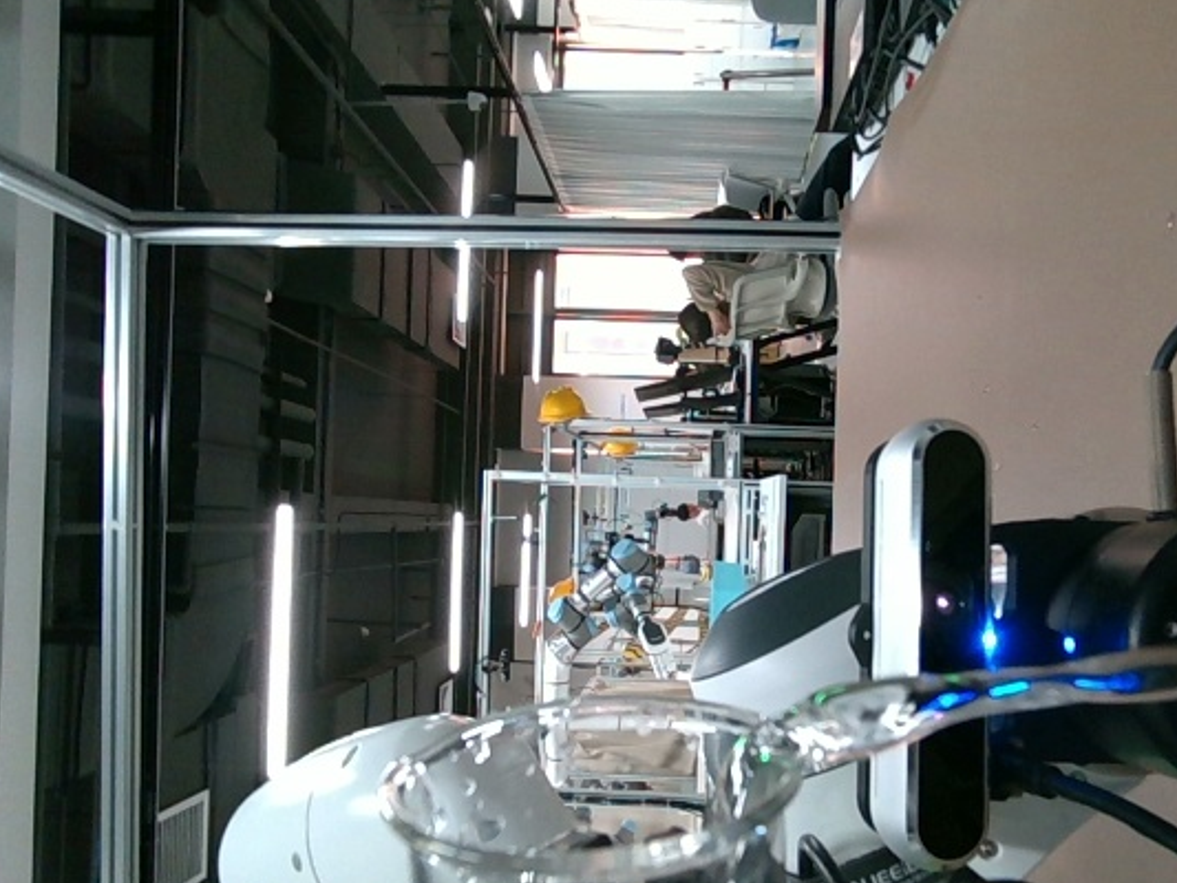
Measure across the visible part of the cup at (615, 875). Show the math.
Real size ≈ 4.4 cm
Edge pixels: (414, 875), (785, 875)
Size in pixels = 785 - 414 = 371 px
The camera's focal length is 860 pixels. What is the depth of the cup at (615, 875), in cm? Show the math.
Distance from the camera = focal length · real size / size in pixels = 860 · 4.4 / 371 = 10.2 cm
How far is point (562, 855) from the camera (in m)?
0.098
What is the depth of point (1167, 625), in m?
0.189
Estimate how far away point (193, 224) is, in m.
1.300
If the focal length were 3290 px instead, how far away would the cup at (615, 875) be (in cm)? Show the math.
Distance from the camera = focal length · real size / size in pixels = 3290 · 4.4 / 371 = 39.0 cm
